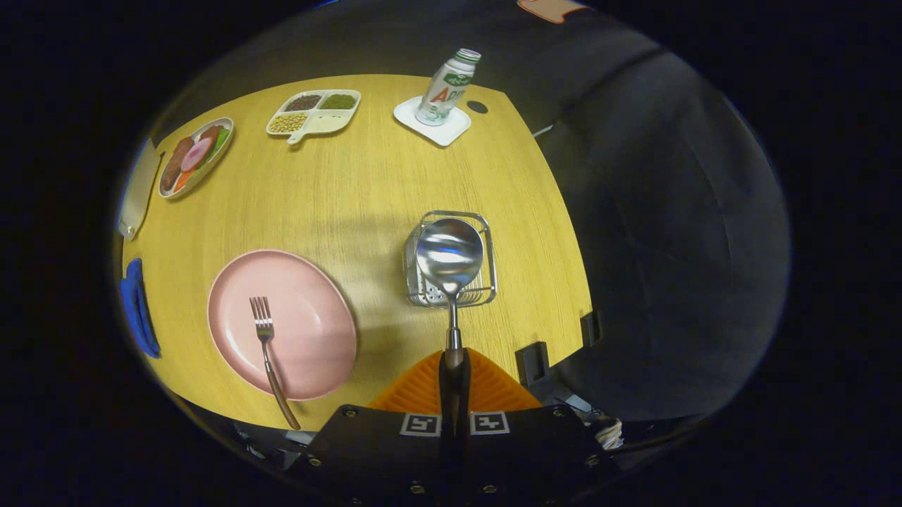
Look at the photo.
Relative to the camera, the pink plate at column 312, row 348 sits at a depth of 215 millimeters.
